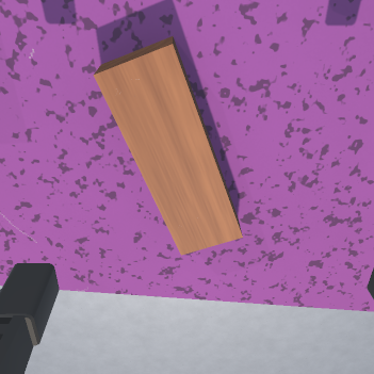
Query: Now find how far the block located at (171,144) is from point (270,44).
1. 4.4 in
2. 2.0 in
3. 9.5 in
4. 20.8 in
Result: 2
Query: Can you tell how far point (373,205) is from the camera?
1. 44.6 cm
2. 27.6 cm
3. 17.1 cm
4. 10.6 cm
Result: 3
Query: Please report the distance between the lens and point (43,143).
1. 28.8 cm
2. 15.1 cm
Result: 2
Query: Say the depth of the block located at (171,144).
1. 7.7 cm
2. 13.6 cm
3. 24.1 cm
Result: 2
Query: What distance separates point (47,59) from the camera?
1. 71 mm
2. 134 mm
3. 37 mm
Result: 2
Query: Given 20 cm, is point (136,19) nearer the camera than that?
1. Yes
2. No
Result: 1
